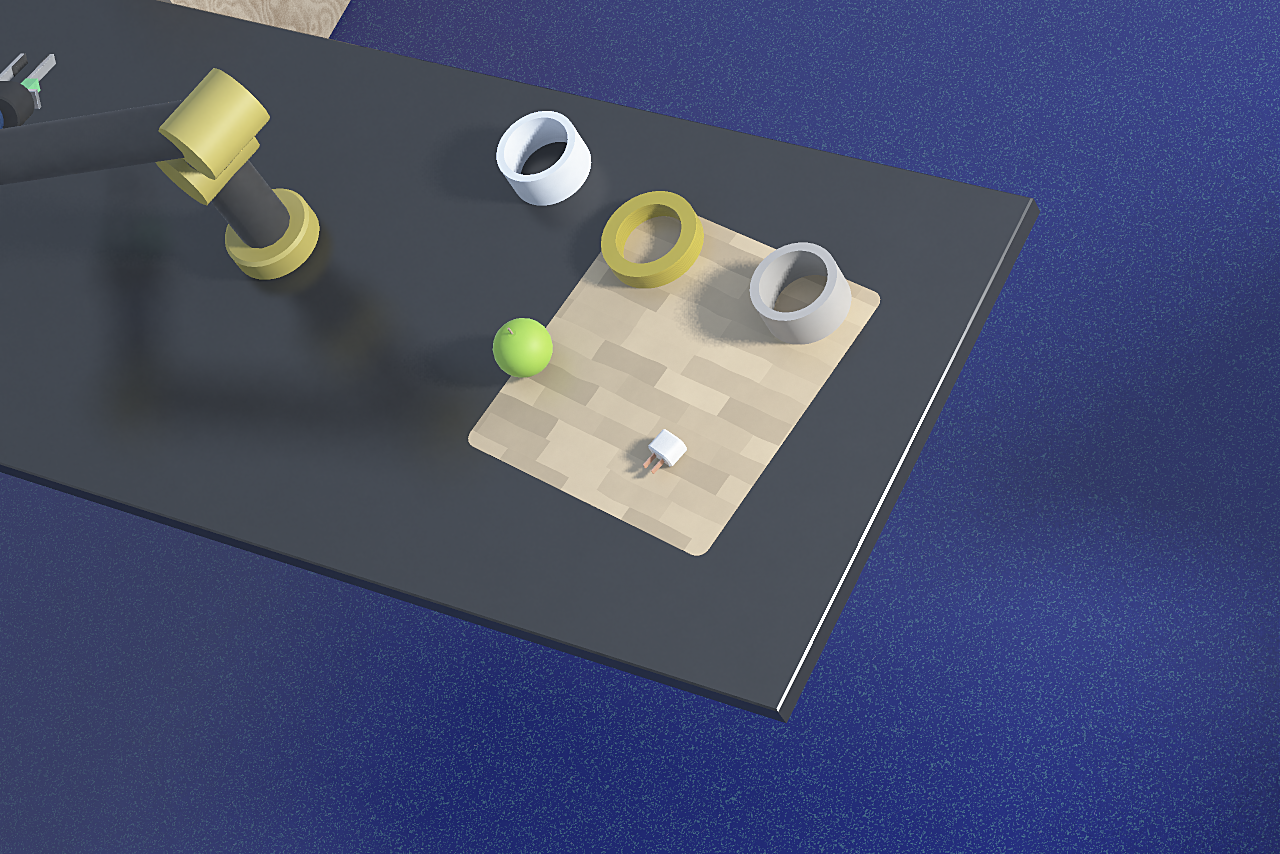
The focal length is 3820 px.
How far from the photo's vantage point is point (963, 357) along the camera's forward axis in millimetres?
3941

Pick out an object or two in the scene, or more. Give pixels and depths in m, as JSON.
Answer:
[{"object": "plug", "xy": [665, 450], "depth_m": 3.967}]

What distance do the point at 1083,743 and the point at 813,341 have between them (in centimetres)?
79.9

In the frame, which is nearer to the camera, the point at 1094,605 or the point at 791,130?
the point at 1094,605

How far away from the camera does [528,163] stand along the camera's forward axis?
4263 millimetres

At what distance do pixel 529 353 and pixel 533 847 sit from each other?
2.988 feet

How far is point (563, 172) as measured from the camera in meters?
4.19

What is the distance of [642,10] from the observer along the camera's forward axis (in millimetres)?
5388

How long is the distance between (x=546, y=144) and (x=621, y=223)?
0.592ft

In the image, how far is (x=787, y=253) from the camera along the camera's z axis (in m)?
4.01

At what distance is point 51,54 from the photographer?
14.596ft

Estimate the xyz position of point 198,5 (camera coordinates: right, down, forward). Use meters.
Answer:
(-0.614, -0.586, 5.314)

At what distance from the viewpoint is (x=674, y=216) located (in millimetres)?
4143

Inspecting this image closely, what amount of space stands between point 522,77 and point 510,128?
1.18 meters

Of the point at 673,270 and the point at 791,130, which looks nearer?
the point at 673,270

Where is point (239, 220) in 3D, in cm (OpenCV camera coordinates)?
(-44.5, -23.0, 424.9)

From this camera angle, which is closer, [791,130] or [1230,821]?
[1230,821]

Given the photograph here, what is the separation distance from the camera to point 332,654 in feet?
16.44
